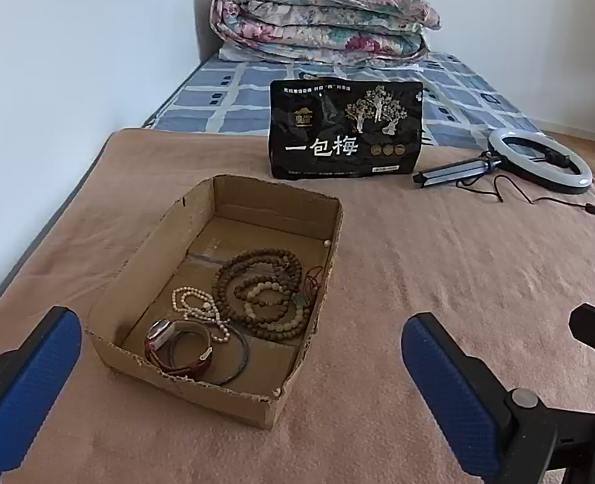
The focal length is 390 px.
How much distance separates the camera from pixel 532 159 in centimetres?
69.7

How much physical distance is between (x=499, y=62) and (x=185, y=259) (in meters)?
1.810

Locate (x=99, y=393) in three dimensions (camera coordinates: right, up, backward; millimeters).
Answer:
(-168, -139, -294)

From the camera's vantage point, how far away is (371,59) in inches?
45.71

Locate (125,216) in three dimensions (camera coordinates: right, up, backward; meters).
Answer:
(-0.227, 0.032, -0.484)

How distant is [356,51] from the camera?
1.149 meters

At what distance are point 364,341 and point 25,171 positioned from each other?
44.9 centimetres

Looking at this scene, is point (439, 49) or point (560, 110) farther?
point (560, 110)

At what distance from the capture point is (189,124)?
0.749 m

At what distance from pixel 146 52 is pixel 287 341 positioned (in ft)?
2.302

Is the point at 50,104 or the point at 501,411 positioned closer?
the point at 501,411

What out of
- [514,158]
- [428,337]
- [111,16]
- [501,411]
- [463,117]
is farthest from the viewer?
[463,117]

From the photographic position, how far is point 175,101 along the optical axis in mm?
870

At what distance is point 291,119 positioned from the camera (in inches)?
21.06

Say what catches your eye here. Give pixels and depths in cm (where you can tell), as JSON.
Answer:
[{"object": "white bead string", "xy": [196, 302]}, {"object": "shallow cardboard box", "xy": [134, 258], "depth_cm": 34.5}, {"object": "folded tripod", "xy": [540, 160]}, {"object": "folded floral quilt", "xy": [322, 13], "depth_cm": 106.5}, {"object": "brown strap", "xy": [173, 346], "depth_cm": 33.4}, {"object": "thin dark ring", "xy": [237, 358]}]

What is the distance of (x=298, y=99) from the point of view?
1.720ft

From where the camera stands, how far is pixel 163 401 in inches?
11.81

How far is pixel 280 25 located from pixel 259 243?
91.0 cm
